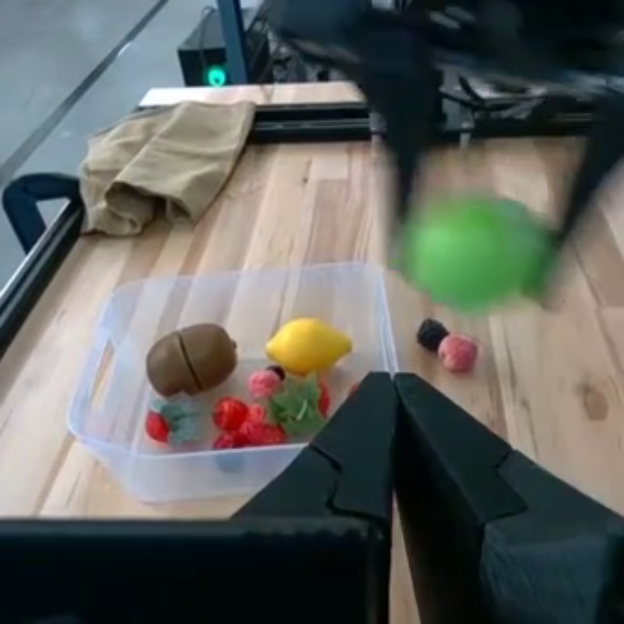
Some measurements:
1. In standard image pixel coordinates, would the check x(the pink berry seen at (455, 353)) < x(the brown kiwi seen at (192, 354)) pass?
No
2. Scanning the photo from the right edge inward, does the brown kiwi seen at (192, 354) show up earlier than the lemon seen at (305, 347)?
No
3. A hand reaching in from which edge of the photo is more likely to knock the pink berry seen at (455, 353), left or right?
Right
